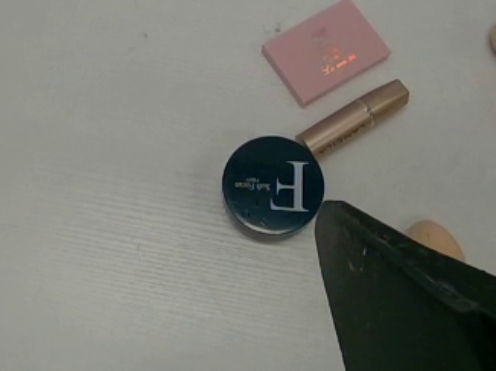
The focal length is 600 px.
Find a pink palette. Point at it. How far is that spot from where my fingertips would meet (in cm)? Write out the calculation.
Where the fingertips would meet: at (140, 211), depth ≈ 14.9 cm
Pink palette: at (332, 46), depth ≈ 41.3 cm
Forward = object depth − fingertip depth = 41.3 − 14.9 = 26.4 cm
Right of the fingertips ≈ 12.4 cm
Down from the fingertips ≈ -8.4 cm
Straight-line distance = √(forward² + right² + down²) = √(26.4² + 12.4² + (-8.4)²) = 30.4 cm
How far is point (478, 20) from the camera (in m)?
0.420
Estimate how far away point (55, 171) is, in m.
0.405
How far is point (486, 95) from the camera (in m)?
0.402
